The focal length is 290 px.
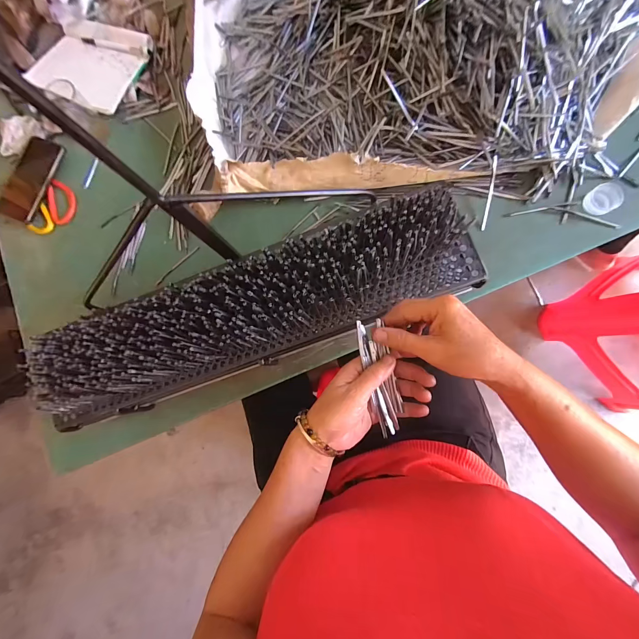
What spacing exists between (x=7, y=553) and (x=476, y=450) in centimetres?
178.5

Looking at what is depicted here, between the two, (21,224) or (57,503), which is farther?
(57,503)

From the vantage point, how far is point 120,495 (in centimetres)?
108.3

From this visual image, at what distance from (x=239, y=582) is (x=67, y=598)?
4.995 ft

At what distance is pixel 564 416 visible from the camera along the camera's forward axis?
0.258m

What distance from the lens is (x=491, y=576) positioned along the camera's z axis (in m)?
0.197

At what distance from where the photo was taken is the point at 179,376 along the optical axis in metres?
0.397

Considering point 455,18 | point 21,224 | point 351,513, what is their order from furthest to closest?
point 21,224, point 455,18, point 351,513

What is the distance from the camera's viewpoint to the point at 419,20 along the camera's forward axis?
42.6cm

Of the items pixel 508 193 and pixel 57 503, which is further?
pixel 57 503

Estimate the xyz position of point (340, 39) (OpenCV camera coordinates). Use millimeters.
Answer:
(37, -481, 503)

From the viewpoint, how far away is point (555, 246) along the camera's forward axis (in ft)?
1.462

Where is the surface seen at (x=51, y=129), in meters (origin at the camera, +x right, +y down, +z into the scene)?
(-0.521, -0.369, 0.570)

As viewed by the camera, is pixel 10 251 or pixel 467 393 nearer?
pixel 467 393

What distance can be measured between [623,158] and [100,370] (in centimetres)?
81.5

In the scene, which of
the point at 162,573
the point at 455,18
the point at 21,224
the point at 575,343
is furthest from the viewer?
the point at 162,573

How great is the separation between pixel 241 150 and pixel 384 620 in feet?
2.033

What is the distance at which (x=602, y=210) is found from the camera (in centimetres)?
43.3

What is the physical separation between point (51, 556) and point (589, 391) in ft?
6.931

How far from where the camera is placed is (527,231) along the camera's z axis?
1.472 ft

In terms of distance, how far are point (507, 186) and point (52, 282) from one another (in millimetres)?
819

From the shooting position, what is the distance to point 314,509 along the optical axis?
314 mm

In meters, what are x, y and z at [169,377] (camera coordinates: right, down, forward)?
(-0.202, 0.079, 0.395)
